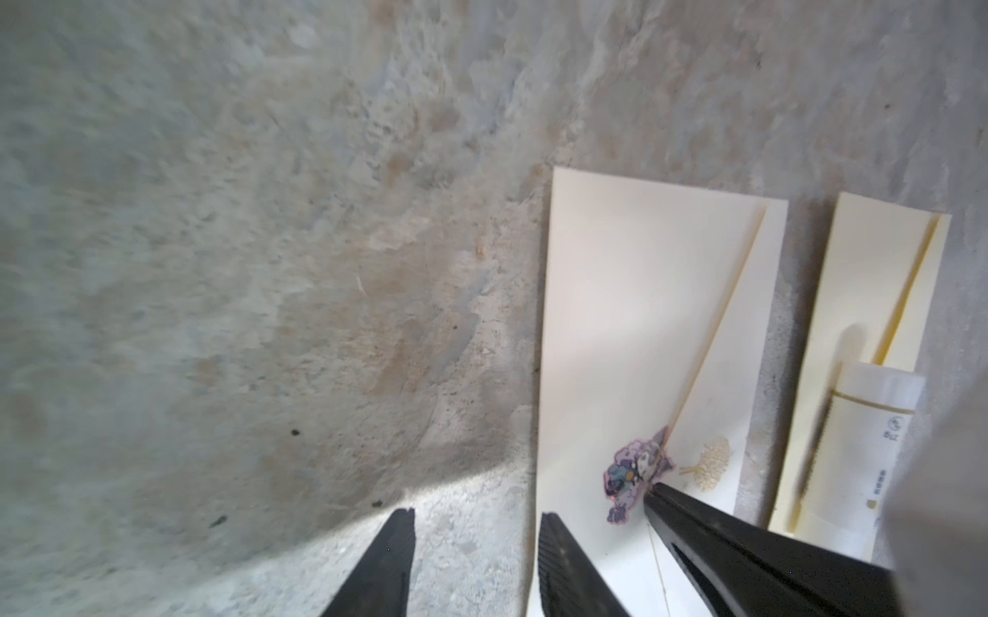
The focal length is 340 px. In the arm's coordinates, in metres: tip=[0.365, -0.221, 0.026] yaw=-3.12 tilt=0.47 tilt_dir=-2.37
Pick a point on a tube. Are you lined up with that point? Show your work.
Tube: pixel (849, 453)
Going straight down, the gripper lands at: (454, 489)
Gap right in the image ≈ 0.185 m
Gap up in the image ≈ -0.014 m (as if seen from straight overhead; perspective puts the point's pixel above the landing spot)
Image right, in the arm's axes = (cos(yaw), sin(yaw)) = (cos(-3.12), sin(-3.12)) = (-1.000, -0.022)
Image up, in the arm's axes = (-sin(yaw), cos(yaw)) = (0.022, -1.000)
Move = gap right × image right + gap up × image up = 0.185 × (-1.000, -0.022) + (-0.014) × (0.022, -1.000) = (-0.185, 0.010) m
Goal = tip + move = (0.365, -0.221) + (-0.185, 0.010) = (0.180, -0.211) m
Length of the move = √((-0.185)² + 0.010²) = 0.185 m
Lined up (within 0.02 m)? 0.185 ≥ 0.02, so no
